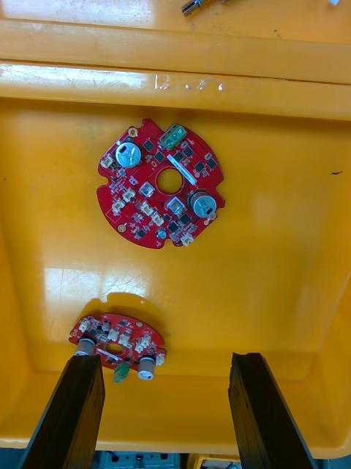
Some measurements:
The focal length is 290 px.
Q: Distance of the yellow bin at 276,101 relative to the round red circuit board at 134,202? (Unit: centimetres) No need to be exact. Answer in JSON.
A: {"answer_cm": 11}
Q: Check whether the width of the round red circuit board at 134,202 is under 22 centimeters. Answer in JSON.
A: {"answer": true}
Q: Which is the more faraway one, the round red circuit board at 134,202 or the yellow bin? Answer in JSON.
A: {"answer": "round red circuit board"}
